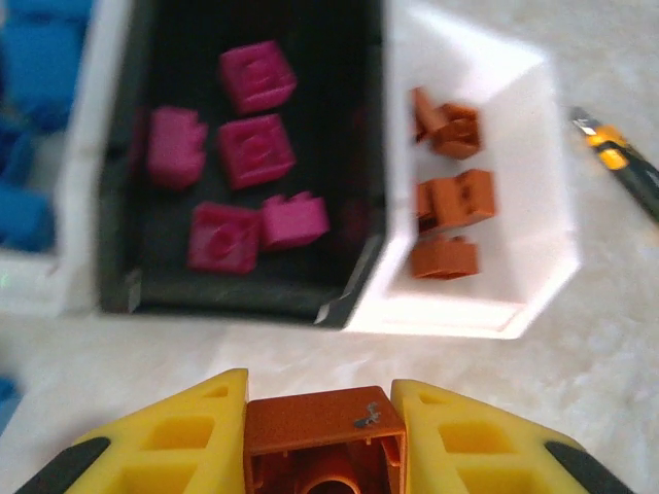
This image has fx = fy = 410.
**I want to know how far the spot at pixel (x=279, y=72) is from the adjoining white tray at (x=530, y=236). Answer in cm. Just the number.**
18.3

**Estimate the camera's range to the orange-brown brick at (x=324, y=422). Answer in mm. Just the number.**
78

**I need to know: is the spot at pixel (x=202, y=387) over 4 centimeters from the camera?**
yes

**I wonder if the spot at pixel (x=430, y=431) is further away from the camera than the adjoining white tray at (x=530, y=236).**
no

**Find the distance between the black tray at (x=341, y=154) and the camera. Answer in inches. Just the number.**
8.9

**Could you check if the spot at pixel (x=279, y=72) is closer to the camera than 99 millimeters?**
no

